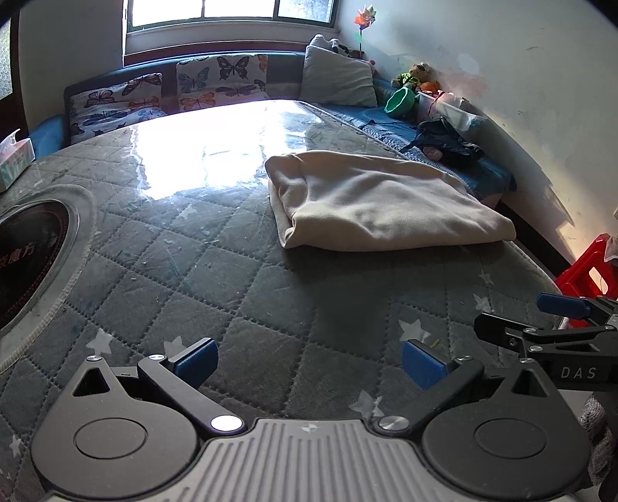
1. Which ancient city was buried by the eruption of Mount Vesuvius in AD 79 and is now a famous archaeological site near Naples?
The city was Pompeii.
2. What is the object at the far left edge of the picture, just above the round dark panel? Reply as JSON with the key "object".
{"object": "tissue box"}
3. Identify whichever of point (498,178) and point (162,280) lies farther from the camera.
point (498,178)
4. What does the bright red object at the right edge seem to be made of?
Plastic
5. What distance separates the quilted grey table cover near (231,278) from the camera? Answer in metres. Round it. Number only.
0.22
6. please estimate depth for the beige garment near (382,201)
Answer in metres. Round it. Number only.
0.28
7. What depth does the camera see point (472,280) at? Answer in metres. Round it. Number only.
0.25
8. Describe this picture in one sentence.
A black gripper with blue-tipped jaws reaches over a grey quilted table with a folded beige cloth item on it, with a cushioned bench, pillows and toys by a window behind.
